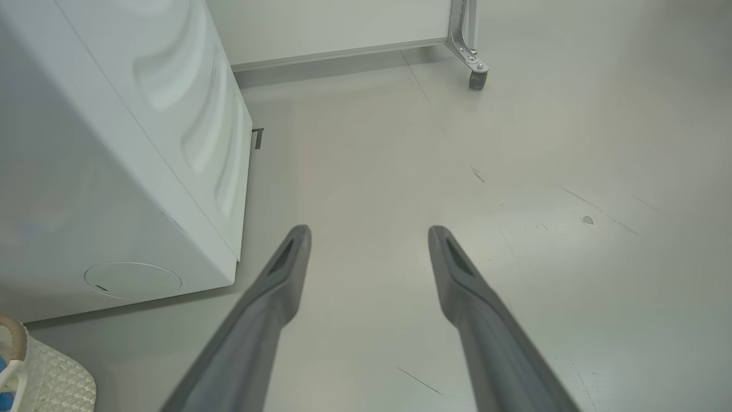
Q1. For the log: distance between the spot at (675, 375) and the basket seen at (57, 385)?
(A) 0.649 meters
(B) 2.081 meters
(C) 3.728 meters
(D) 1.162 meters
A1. A

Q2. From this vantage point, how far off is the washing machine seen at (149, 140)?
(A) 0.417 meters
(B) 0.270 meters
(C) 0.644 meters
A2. B

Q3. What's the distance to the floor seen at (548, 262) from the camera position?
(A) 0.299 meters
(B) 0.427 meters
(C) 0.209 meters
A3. B

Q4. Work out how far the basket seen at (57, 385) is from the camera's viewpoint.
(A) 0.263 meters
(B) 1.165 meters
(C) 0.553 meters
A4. A

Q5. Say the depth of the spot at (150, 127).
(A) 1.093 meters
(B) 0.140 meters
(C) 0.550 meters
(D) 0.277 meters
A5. D

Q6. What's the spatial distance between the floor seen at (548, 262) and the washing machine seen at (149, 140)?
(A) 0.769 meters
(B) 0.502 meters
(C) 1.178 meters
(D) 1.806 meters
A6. B

